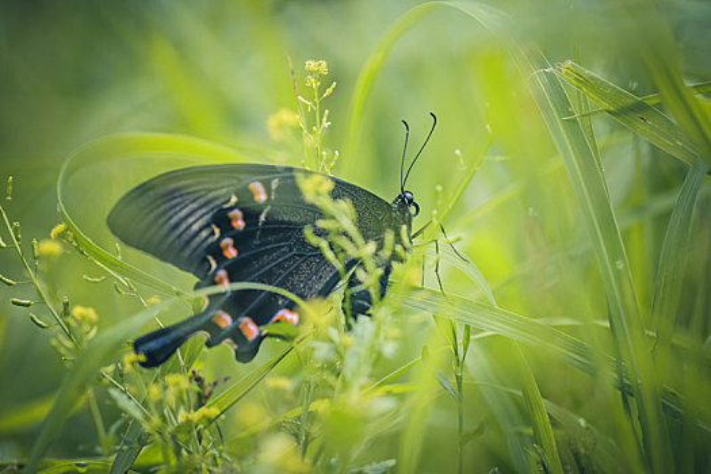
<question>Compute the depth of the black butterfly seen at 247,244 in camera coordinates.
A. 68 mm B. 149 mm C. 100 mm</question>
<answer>B.</answer>
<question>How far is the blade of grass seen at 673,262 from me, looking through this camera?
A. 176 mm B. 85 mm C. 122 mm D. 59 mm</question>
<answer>C.</answer>
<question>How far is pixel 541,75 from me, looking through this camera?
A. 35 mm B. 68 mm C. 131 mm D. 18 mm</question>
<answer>C.</answer>
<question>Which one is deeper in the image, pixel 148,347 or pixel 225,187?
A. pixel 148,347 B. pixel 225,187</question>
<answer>B.</answer>
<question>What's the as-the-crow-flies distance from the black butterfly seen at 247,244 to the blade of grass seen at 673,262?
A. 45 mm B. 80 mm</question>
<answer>B.</answer>
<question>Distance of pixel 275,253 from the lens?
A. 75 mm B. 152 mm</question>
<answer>B.</answer>
